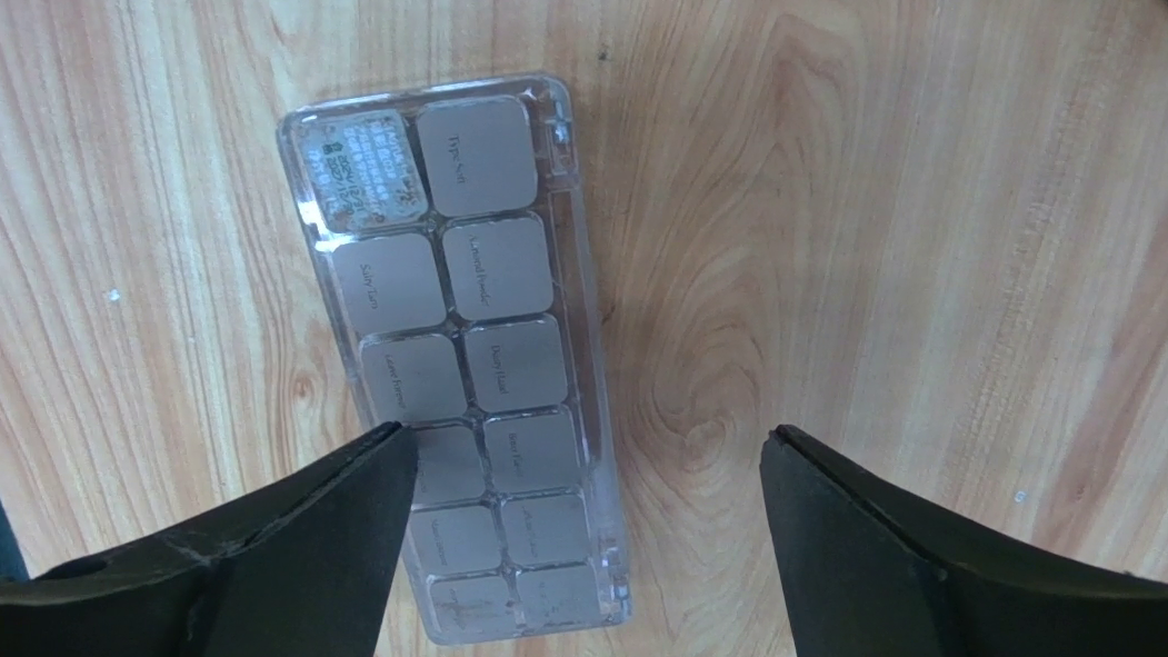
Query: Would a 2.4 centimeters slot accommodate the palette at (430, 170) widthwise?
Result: no
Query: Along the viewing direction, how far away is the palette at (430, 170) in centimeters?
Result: 12.7 centimeters
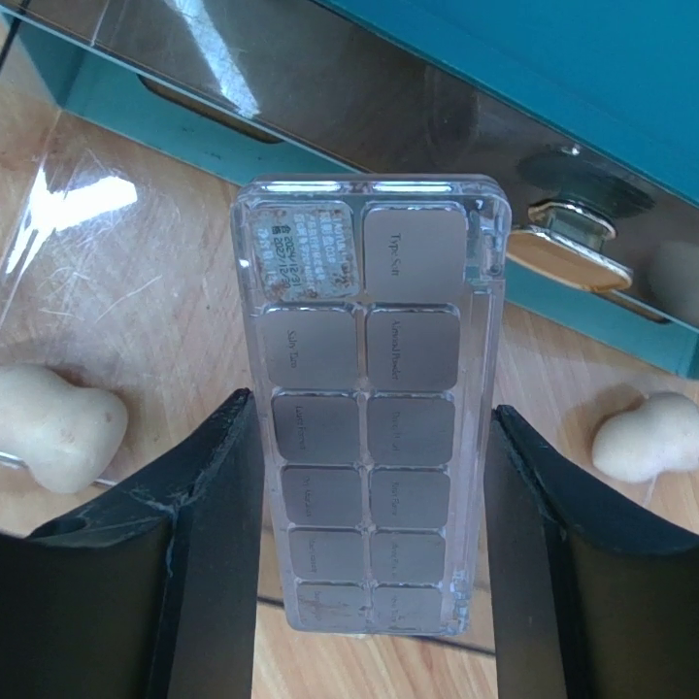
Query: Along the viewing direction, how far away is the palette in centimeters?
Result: 11.9 centimeters
